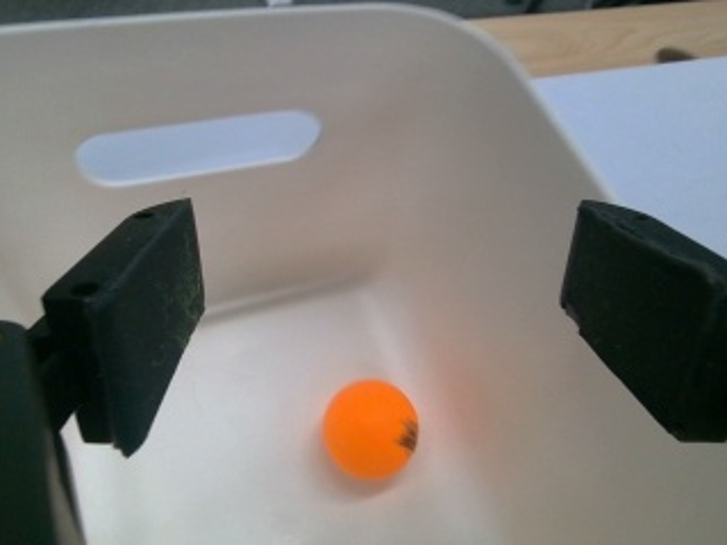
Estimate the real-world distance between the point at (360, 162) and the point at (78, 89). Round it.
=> Looks like 10 centimeters.
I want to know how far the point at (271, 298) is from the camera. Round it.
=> It's roughly 25 centimeters from the lens.
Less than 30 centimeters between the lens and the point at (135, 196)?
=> Yes.
